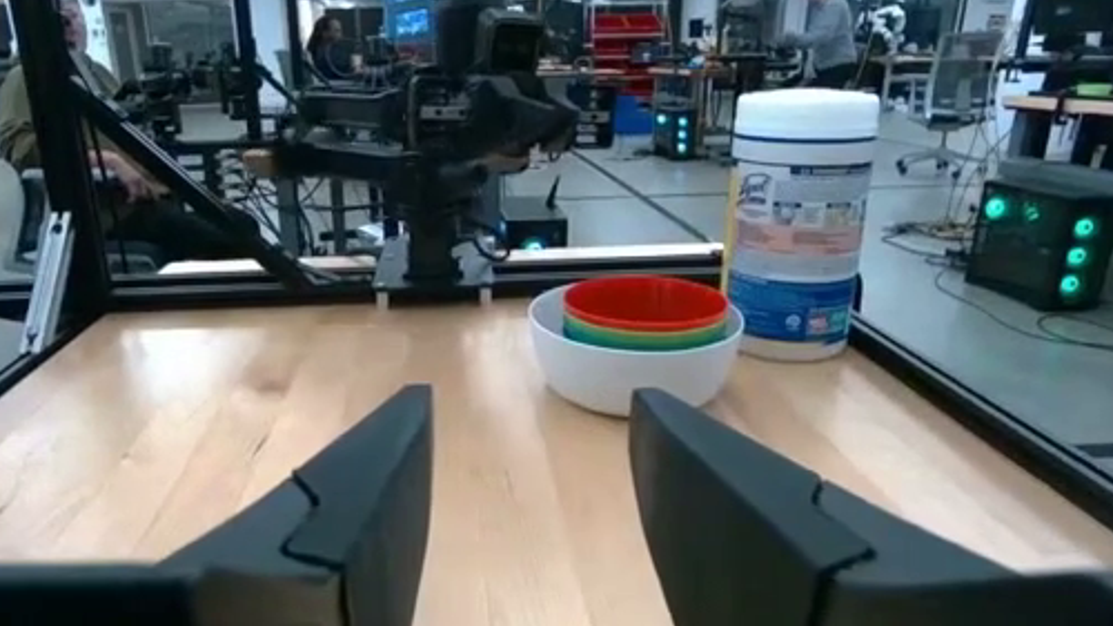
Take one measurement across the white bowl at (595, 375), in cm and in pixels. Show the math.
True size ~ 14.0 cm
Edge pixels: (536, 345), (728, 368)
Size in the image = sqrt((728 - 536)**2 + (368 - 345)**2) = 193 px
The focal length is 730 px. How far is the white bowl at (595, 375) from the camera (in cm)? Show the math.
Distance = focal length * true size / size in the image = 730 * 14.0 / 193 = 53.0 cm
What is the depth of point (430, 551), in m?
0.38
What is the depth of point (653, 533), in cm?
9.6
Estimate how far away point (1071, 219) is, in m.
3.07
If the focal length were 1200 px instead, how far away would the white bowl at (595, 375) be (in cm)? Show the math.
Distance = focal length * true size / size in the image = 1200 * 14.0 / 193 = 87.0 cm
